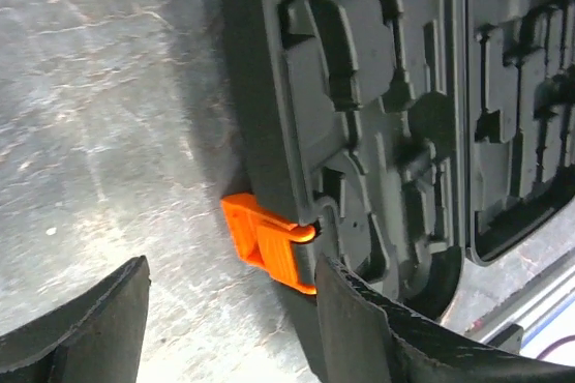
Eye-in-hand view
With respect to the gripper, is the small orange plastic latch at (270,243) located on the left or on the right? Format: JSON
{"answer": "right"}
if the hand moves 2 centimeters straight ahead, does it still fall short of the small orange plastic latch at (270,243)
Format: JSON
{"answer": true}
